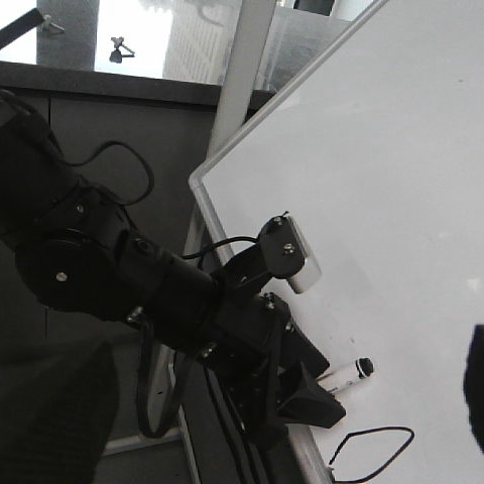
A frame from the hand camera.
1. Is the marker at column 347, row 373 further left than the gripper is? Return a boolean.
False
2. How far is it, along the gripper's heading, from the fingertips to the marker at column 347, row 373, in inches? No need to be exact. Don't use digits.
Ten inches
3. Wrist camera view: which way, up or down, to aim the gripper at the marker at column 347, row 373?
Down
